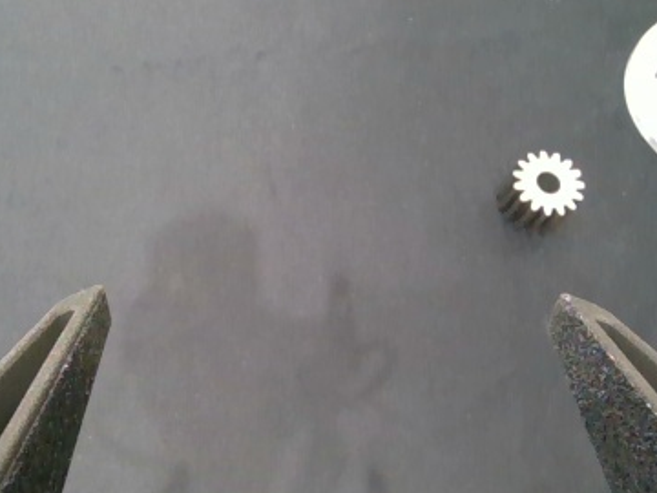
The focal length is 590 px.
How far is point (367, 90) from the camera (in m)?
0.393
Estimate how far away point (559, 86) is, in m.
0.402
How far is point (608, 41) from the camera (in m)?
0.416
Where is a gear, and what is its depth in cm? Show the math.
Pixel: (539, 196)
Edges: (521, 225), (564, 159)
Span in pixels = √((564 - 521)² + (225 - 159)²) = 79 px
Real span ≈ 4.6 cm
Distance = focal length × real span / span in pixels = 590 × 4.6 / 79 = 34.4 cm
